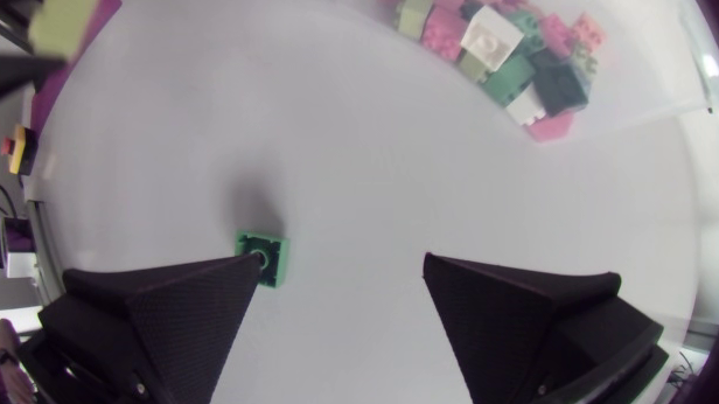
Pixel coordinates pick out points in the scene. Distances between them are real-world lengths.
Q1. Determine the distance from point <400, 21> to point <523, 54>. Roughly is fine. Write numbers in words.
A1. ninety-eight millimetres

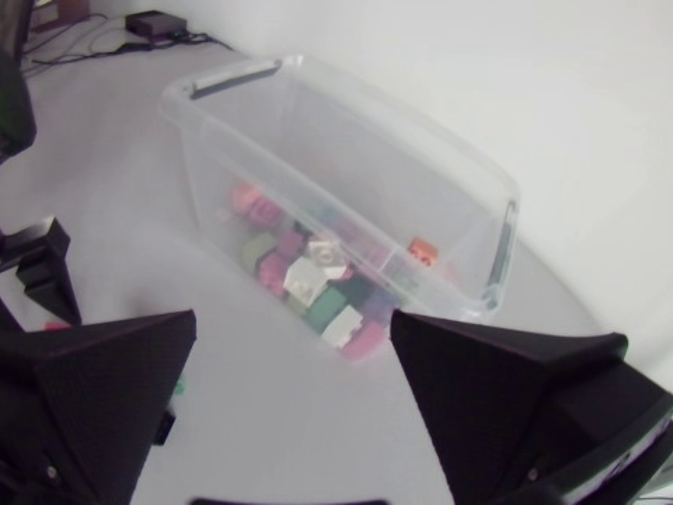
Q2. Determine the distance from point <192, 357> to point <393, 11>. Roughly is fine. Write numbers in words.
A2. six hundred seven millimetres

